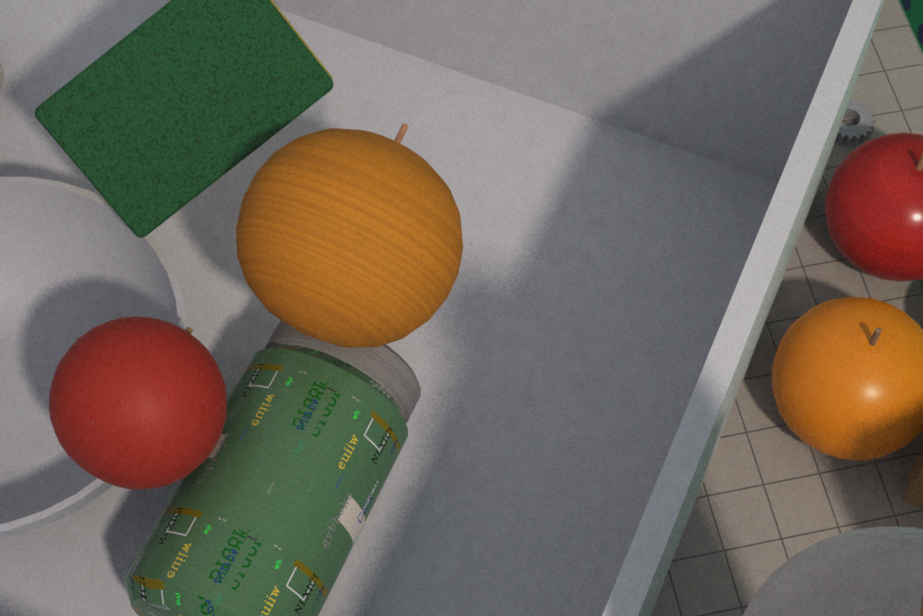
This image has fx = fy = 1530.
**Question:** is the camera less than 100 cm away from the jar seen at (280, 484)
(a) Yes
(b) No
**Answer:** a

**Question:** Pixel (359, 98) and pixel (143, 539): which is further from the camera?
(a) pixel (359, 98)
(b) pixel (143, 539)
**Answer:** a

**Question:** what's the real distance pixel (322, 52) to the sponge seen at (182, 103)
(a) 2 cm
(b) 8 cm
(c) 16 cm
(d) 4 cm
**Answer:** c

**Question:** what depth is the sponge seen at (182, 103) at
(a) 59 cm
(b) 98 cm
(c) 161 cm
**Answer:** a

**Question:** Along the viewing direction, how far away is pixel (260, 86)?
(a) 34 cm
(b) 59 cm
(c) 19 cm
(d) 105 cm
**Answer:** b

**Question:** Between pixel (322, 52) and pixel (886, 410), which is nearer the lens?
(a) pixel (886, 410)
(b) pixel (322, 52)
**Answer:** a

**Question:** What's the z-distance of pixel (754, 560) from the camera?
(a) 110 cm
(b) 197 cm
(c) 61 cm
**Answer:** c

